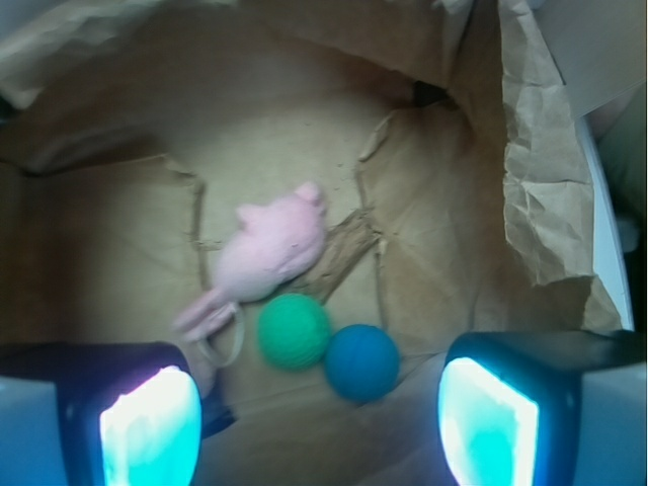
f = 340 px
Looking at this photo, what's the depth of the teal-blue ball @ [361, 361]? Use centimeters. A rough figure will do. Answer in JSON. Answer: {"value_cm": 16}
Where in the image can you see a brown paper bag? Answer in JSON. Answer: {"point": [525, 193]}
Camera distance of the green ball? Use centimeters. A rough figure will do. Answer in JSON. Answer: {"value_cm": 17}
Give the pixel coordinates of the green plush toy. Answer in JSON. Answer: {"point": null}
